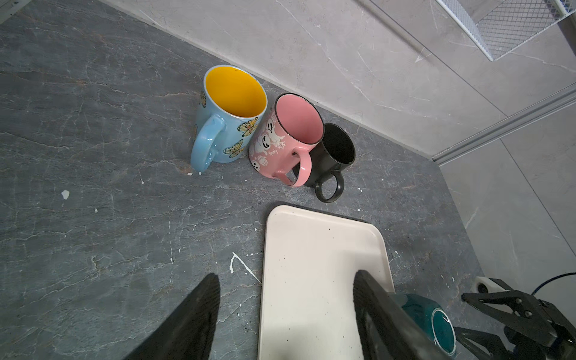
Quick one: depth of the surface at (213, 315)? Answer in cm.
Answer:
8
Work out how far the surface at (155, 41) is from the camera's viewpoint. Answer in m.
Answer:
0.38
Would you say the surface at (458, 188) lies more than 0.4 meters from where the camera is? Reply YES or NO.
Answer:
YES
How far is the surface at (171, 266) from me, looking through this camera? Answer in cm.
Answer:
25
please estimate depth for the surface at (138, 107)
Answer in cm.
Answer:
31
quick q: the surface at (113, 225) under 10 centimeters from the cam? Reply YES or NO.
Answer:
NO
